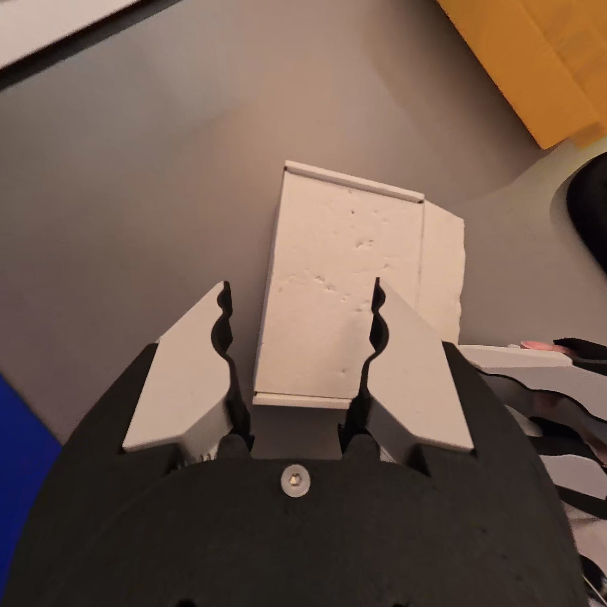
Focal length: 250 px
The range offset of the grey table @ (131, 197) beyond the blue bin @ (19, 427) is 1.6 inches.
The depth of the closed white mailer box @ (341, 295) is 6.7 inches.
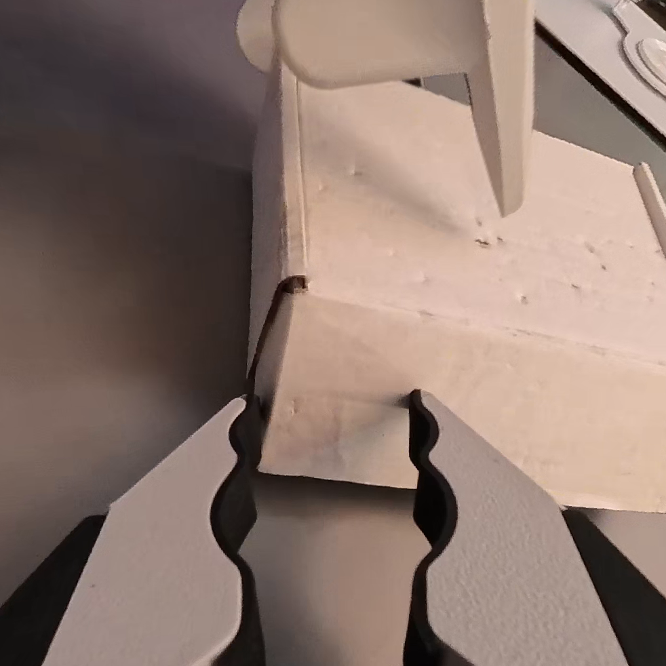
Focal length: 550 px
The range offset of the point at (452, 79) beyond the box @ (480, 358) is 7.9 inches.
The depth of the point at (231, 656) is 2.5 inches.
